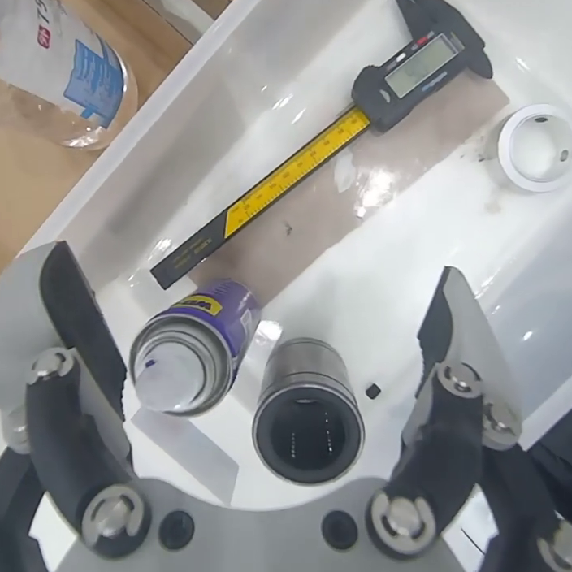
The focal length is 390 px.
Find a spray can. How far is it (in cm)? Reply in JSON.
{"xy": [184, 358], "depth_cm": 14.4}
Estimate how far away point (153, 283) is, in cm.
25.1
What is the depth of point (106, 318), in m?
0.255
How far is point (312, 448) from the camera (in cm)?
17.8
